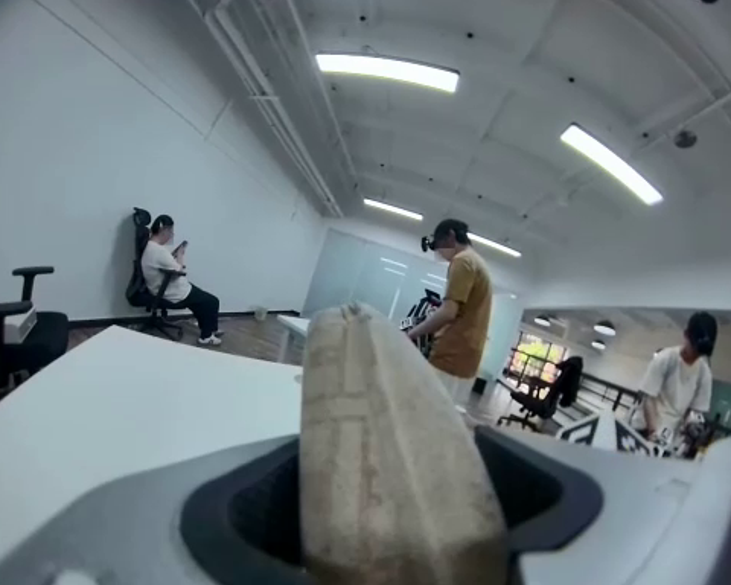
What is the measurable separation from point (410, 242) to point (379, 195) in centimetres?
135.1

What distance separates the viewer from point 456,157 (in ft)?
11.09

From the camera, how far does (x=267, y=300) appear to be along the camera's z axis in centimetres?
423.0

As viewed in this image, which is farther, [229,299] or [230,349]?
[229,299]

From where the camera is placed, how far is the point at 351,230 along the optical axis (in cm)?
535.3

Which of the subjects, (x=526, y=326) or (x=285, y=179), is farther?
(x=526, y=326)

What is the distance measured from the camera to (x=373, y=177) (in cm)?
451.2

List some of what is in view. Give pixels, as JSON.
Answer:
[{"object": "case", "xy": [395, 497]}]

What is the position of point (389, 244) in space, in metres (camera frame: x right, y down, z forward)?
(0.523, -1.089, 5.154)

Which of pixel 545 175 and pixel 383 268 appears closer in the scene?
pixel 545 175

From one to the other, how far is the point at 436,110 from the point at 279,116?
6.411 feet

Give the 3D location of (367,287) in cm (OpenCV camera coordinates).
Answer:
(5.1, -12.2, 513.1)

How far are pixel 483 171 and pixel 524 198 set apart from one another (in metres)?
0.96

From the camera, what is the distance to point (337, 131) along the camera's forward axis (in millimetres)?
2780

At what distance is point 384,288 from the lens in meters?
5.06

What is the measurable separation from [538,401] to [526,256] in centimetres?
401.6

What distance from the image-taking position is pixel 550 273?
4363mm

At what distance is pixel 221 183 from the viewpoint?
99.17 inches
